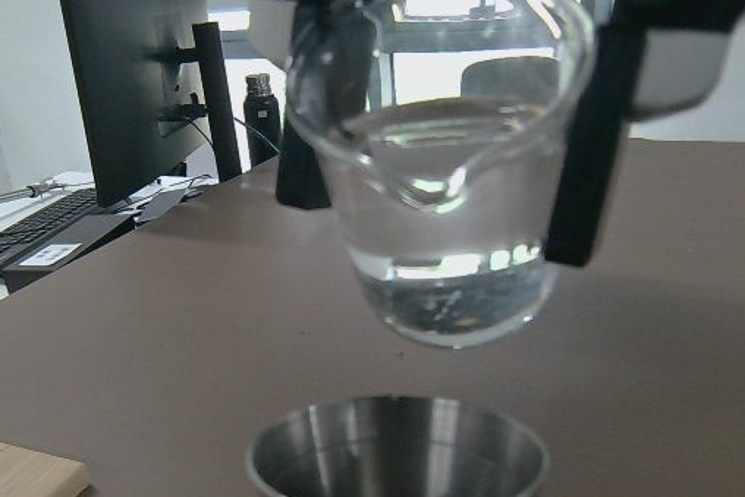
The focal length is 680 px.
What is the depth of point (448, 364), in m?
0.537
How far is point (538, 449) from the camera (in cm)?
20.3
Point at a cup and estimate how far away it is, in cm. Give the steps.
Position in the image: (434, 85)
Edge pixels: (294, 125), (559, 173)
Apparent size = sqrt((559 - 294)^2 + (173 - 125)^2) = 269 px
Real size ≈ 4.6 cm
Depth = focal length * real size / apparent size = 680 * 4.6 / 269 = 11.6 cm
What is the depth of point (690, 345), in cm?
53.6
